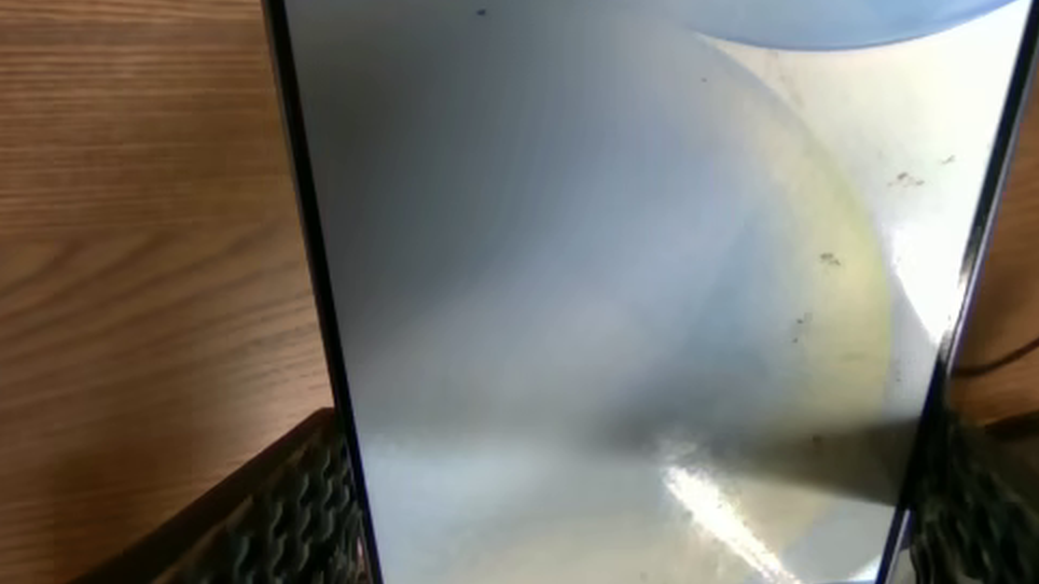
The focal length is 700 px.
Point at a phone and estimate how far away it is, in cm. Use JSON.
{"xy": [656, 31], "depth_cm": 7.0}
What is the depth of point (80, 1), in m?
0.279
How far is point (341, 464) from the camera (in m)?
0.088
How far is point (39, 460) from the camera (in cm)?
31.8
